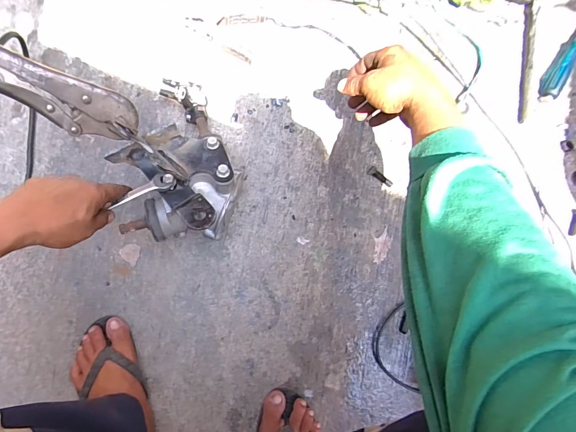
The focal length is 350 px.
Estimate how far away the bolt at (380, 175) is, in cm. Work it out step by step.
Edges: (368, 168), (392, 185)
Real size ≈ 4.7 cm
Apparent size = √((392 - 368)² + (185 - 168)²) = 29 px
Distance = focal length · real size / apparent size = 350 · 4.7 / 29 = 56.7 cm
